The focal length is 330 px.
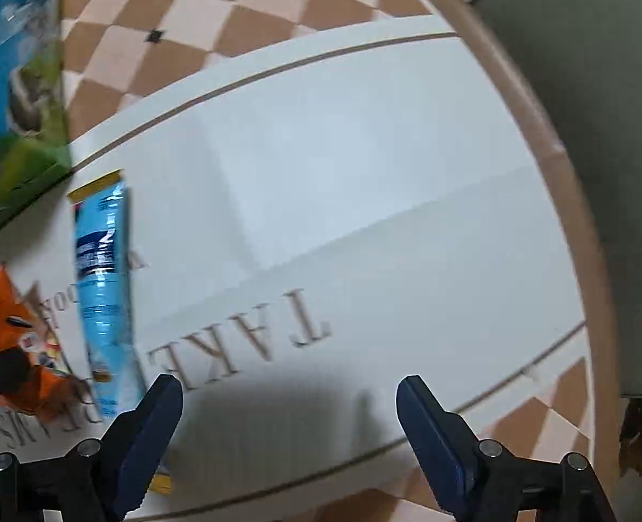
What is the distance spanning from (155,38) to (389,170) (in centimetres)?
18.6

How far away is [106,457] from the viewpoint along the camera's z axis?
0.053 m

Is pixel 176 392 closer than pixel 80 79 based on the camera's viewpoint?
Yes

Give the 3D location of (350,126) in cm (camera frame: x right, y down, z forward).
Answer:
(1.7, -7.5, 17.5)

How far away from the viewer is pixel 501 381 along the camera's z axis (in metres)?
0.169

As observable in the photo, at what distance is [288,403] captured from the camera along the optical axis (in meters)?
0.160

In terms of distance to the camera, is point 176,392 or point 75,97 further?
point 75,97

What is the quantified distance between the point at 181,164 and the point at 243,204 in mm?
44

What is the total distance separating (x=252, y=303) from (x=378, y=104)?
0.133 metres

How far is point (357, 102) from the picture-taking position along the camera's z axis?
177mm

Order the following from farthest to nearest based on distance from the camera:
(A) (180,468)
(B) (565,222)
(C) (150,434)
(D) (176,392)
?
1. (B) (565,222)
2. (A) (180,468)
3. (D) (176,392)
4. (C) (150,434)

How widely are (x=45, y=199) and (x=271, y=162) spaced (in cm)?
15.0

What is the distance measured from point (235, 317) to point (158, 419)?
0.284 ft

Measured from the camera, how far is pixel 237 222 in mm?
166

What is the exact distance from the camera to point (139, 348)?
0.156 m

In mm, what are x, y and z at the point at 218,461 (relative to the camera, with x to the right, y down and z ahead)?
(-55, 110, 153)

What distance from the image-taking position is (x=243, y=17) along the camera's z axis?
18.0 centimetres

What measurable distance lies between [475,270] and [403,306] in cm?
4.8

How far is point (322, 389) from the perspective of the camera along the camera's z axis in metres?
0.161

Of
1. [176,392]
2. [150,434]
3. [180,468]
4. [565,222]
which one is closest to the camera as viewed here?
[150,434]

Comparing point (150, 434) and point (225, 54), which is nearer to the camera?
point (150, 434)

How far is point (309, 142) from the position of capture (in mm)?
173

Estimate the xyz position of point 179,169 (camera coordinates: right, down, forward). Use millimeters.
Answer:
(-76, -52, 167)
